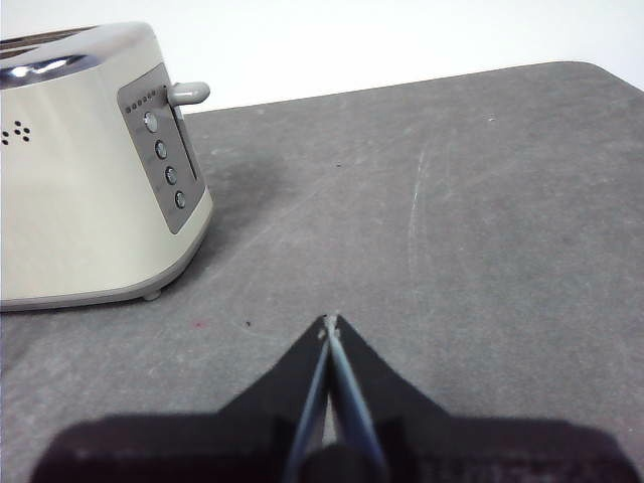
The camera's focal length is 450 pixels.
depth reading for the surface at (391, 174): 47.9 centimetres.
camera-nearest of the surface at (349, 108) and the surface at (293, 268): The surface at (293, 268).
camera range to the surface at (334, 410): 11.9 centimetres.
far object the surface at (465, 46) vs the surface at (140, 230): The surface at (465, 46).
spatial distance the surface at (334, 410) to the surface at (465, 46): 70.6 centimetres.
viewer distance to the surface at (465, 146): 50.9 centimetres.
